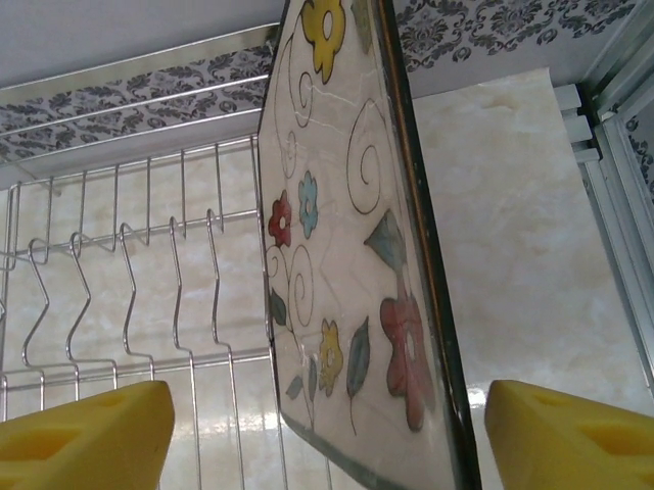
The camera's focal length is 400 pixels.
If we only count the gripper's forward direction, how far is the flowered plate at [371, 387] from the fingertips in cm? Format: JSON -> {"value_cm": 3.0}
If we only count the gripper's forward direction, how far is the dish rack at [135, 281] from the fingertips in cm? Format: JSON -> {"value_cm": 22.4}
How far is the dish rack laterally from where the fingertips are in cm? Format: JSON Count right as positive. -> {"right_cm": -16.1}
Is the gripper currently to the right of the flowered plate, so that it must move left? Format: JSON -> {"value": false}
